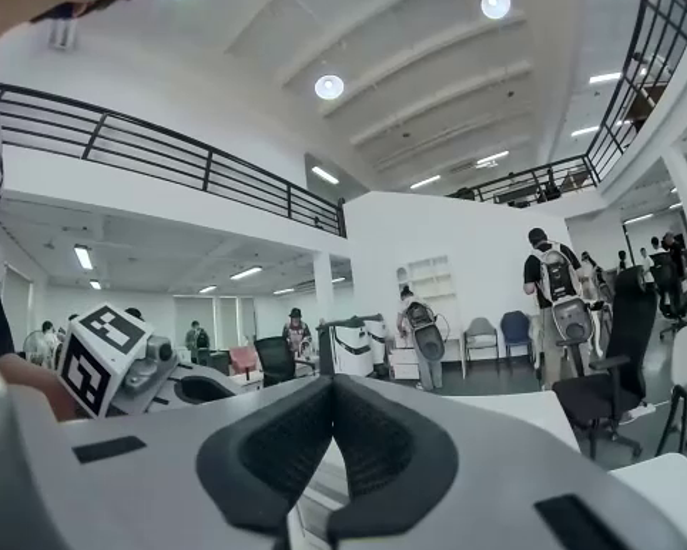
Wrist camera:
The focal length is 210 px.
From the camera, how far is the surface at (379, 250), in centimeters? 383.3 centimeters
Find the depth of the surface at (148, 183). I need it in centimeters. 156.4 centimeters
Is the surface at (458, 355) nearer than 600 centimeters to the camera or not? yes
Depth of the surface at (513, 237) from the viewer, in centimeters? 280.3 centimeters
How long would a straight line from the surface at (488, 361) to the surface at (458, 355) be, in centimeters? 48.9 centimeters
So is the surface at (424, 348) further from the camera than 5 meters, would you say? no
